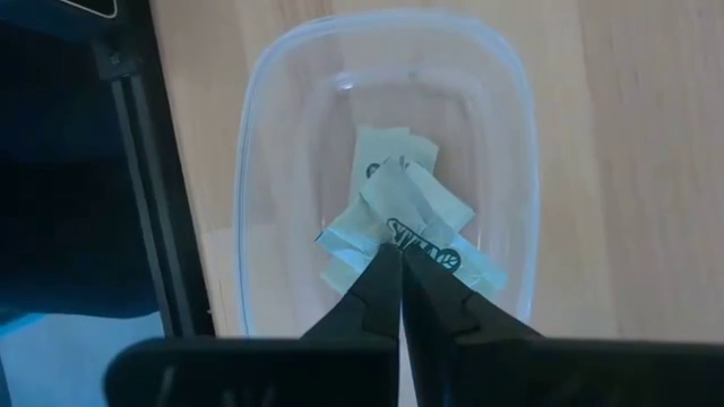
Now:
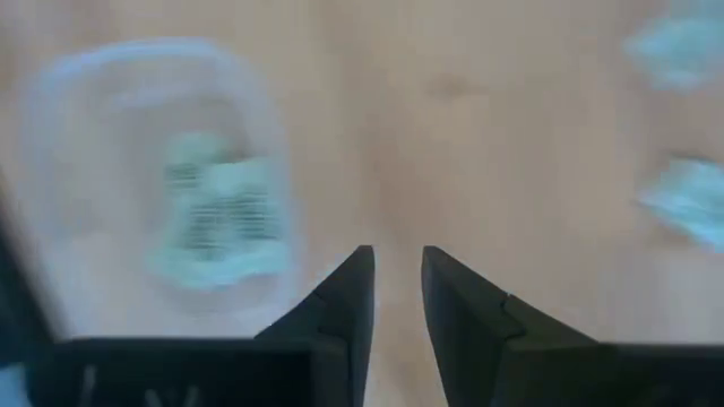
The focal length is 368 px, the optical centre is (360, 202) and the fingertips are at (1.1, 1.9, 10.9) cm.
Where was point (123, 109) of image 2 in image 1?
[333, 88]
